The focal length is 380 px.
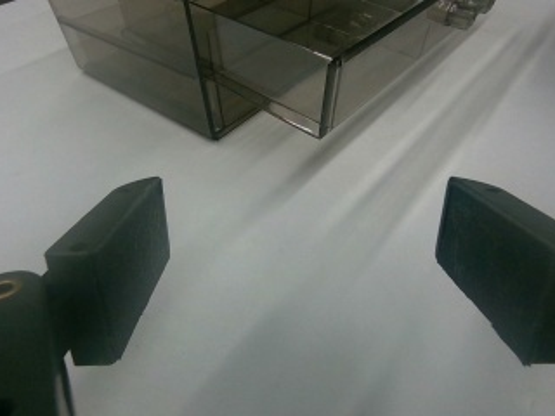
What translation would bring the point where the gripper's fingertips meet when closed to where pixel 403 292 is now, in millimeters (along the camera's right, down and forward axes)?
(35, 28, 23)

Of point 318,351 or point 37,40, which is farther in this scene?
point 37,40

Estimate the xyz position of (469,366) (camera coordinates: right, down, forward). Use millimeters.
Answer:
(59, 49, 116)

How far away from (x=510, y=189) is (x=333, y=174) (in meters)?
0.079

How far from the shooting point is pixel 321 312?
0.130 m

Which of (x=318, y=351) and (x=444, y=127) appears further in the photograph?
(x=444, y=127)

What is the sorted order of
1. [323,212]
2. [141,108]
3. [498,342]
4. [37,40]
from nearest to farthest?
[498,342] < [323,212] < [141,108] < [37,40]

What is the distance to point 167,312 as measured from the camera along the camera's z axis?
13.2 cm

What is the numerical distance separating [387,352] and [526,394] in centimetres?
4.0

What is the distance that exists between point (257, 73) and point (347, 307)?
96 mm

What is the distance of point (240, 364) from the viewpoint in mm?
119

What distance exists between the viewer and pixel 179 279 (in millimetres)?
141

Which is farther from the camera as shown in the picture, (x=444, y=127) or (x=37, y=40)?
(x=37, y=40)

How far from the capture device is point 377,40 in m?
0.134

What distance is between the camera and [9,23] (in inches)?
12.76

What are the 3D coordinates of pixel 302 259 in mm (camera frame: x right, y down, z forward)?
(10, 20, 146)

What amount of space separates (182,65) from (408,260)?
0.421 ft

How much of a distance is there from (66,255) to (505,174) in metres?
0.180

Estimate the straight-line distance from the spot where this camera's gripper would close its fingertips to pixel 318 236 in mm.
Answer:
43

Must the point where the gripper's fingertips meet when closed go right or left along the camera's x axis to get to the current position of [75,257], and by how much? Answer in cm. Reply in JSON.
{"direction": "left", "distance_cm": 4.7}

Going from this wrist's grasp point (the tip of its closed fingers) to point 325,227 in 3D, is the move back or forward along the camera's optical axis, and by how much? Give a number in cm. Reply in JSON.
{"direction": "forward", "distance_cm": 4.5}

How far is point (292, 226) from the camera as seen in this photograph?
15.7 centimetres

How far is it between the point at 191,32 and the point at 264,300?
0.363 ft

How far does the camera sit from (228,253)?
14.9cm

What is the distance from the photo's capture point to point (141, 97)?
218 mm

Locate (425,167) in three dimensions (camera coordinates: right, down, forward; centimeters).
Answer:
(7.1, -1.9, 17.9)

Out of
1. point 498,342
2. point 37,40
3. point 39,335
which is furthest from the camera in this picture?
point 37,40
